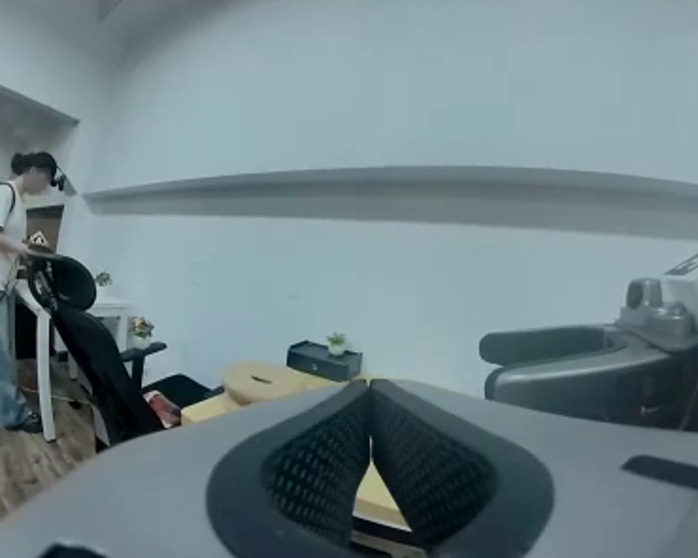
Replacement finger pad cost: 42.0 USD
What's the depth to the box near (255, 379)? Give it in millimetres. Number only.

706

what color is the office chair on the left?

Black

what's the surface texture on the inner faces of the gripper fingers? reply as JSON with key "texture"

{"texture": "mesh-like grid"}

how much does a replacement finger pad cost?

A replacement finger pad costs 42.0 USD.

What is the direct line distance between the spot at (476, 391) and the spot at (561, 163)? Give it in millimetres. Number only.

811

Estimate the distance that separates the box near (255, 379) and the spot at (534, 57). Give it in millimetres. Number only.

1358

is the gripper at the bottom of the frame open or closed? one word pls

Open

